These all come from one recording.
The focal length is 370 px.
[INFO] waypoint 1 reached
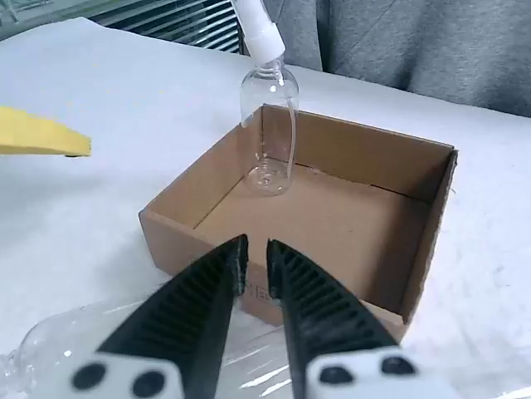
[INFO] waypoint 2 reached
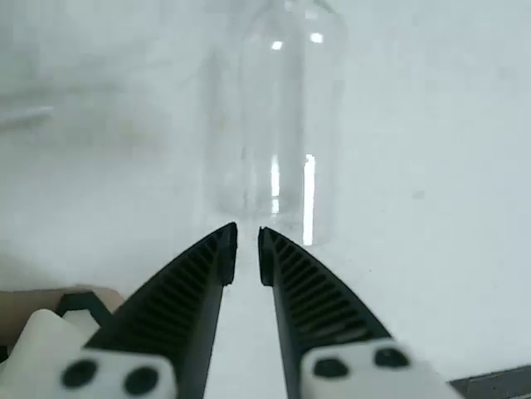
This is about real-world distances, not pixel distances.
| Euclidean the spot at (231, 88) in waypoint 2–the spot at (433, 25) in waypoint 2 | 108 mm |
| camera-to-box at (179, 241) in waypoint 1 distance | 216 mm |
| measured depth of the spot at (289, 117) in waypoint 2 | 184 mm |
